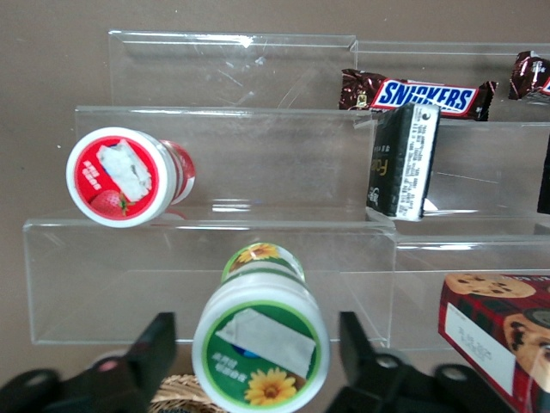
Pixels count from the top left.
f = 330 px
The distance from the camera to pixel (314, 302) is 13.5cm.
The distance from the camera to pixel (139, 51) is 32.9cm.
The distance from the camera to pixel (184, 27) is 32.9cm.
The distance from the camera to pixel (87, 73) is 32.9cm.
The distance from the camera to pixel (337, 173) is 34.0cm.
